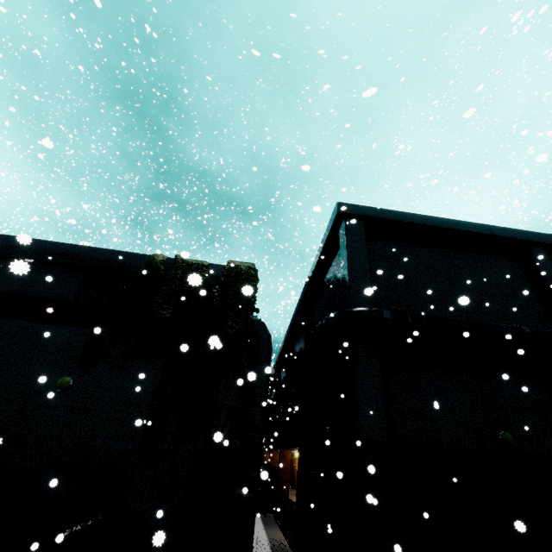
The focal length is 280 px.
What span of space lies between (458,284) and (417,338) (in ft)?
16.4

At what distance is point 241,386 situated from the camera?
930 centimetres

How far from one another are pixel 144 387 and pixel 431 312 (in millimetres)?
12044

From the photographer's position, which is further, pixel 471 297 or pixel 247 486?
pixel 471 297

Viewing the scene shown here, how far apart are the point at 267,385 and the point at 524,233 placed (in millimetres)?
15708

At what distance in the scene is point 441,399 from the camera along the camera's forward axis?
34.1ft

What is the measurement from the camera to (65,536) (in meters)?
7.20

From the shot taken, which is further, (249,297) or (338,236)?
(338,236)

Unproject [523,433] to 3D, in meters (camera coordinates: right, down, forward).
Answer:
(9.07, 5.76, 10.09)

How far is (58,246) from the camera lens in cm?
1149

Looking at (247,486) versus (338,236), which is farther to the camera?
(338,236)

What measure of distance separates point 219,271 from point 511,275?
1478cm

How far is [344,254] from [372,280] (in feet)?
5.98

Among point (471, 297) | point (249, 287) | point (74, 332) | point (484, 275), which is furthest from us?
point (484, 275)

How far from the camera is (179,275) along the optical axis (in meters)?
11.3

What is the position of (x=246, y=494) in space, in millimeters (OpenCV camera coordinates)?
(-840, 6173, 7793)

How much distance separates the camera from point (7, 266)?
36.0ft

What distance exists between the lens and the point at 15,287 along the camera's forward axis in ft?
34.6

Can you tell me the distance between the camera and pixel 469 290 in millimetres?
13406

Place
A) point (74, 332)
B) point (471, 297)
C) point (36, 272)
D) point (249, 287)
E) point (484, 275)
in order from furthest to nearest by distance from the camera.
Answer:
point (484, 275)
point (471, 297)
point (36, 272)
point (74, 332)
point (249, 287)

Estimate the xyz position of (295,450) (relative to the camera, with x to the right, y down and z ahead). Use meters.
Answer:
(1.80, 16.23, 25.64)

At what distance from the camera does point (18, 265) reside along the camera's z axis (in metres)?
1.71

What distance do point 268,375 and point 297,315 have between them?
45.0ft
